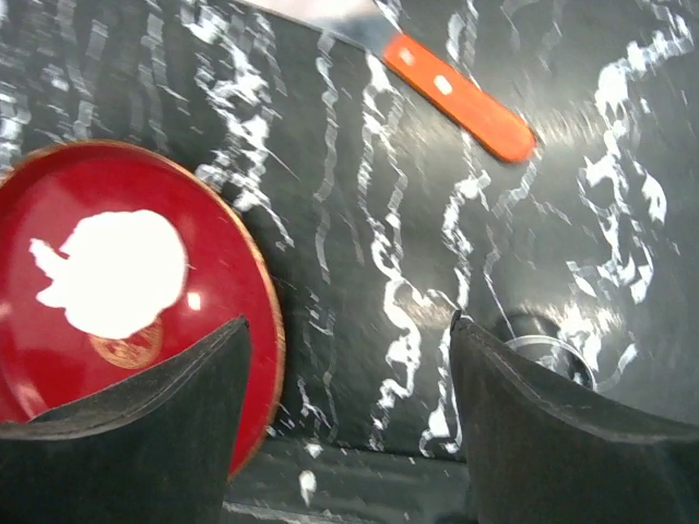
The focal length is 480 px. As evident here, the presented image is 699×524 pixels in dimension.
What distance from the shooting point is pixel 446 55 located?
1.035ft

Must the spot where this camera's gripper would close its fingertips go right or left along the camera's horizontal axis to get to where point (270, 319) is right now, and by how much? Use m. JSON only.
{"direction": "left", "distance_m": 0.054}

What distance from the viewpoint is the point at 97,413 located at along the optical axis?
74 millimetres

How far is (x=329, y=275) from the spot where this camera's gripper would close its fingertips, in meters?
0.206

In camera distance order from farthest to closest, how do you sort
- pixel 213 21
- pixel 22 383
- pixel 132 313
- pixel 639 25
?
pixel 22 383
pixel 132 313
pixel 213 21
pixel 639 25

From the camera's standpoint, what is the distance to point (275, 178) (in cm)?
35.4

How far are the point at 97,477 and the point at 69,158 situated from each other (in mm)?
382

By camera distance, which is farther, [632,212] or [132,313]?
[132,313]

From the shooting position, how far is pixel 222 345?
4.66 inches

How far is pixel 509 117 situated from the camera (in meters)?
0.297

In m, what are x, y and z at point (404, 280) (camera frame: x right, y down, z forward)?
(0.040, 0.013, 0.342)

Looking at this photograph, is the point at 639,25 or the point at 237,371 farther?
the point at 639,25

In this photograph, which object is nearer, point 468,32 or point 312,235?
point 468,32

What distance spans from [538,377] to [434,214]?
0.244 m

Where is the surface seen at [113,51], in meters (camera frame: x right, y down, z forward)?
(-0.185, -0.164, 0.371)

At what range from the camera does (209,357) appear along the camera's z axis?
0.353ft

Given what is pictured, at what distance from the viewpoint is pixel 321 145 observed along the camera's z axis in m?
0.343

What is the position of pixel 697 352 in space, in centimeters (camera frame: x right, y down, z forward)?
(22.8, 5.9, 30.4)

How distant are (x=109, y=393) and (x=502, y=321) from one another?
28.9 cm

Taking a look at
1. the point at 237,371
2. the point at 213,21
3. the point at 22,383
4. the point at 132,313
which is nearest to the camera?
the point at 237,371

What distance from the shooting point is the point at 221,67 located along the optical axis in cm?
35.2

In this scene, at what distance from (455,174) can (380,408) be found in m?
0.183

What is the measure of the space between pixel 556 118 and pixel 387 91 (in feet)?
0.372

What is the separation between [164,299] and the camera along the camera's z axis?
38.1cm

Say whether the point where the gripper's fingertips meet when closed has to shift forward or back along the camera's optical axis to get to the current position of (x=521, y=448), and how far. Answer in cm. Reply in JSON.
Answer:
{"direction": "back", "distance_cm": 6.3}

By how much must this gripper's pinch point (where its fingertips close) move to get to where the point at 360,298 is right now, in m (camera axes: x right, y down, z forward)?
(0.014, 0.008, 0.202)

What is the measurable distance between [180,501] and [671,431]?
0.085 m
